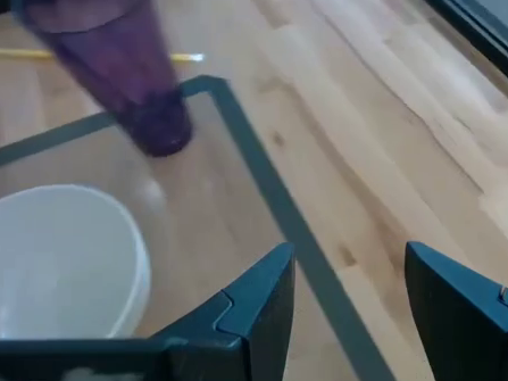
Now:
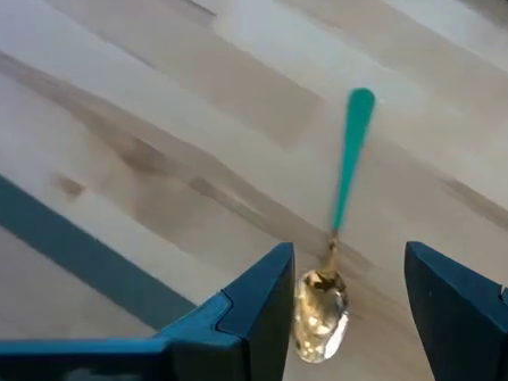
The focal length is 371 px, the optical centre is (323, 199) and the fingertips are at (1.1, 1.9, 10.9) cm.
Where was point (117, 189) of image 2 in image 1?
[379, 276]
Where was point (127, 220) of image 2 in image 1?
[376, 298]
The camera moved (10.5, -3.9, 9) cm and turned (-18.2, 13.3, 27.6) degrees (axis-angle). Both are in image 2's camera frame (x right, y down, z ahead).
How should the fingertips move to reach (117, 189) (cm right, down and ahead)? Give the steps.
Match in image 1: (379, 276)
Lens distortion: small
Corrected for the turn = (379, 276) rotated by (18.2, -13.3, -27.6) degrees = (296, 147)
Disparity in x = 296 - 117 = 179 px
Pixels from centre = 296 - 323 = -27 px
Depth = (focal length × move right - pixels from centre × move ahead) / disparity = (371 × 10.5 - (-27) × 9) / 179 = (3895.5 - (-243)) / 179 = 4138.5 / 179 = 23.1 cm
Right of the camera = (x - centre x) × depth / focal length = (117 - 323) × 23.1 / 371 = -12.8 cm
Down from the camera = (y - centre y) × depth / focal length = (189 - 199) × 23.1 / 371 = -0.6 cm
Offset = (right, down, depth) - fingertips = (-12.8, -0.6, 23.1) - (1.1, 1.9, 10.9) = (-13.9, -2.5, 12.2) cm
Between the fingers? no
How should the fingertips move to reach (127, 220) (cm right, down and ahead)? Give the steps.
Match in image 1: (376, 298)
Lens distortion: small
Corrected for the turn = (376, 298) rotated by (18.2, -13.3, -27.6) degrees = (302, 167)
Disparity in x = 302 - 127 = 175 px
Pixels from centre = 302 - 323 = -21 px
Depth = (focal length × move right - pixels from centre × move ahead) / disparity = (371 × 10.5 - (-21) × 9) / 175 = (3895.5 - (-189)) / 175 = 4084.5 / 175 = 23.3 cm
Right of the camera = (x - centre x) × depth / focal length = (127 - 323) × 23.3 / 371 = -12.3 cm
Down from the camera = (y - centre y) × depth / focal length = (220 - 199) × 23.3 / 371 = 1.3 cm
Offset = (right, down, depth) - fingertips = (-12.3, 1.3, 23.3) - (1.1, 1.9, 10.9) = (-13.4, -0.6, 12.4) cm
Between the fingers? no
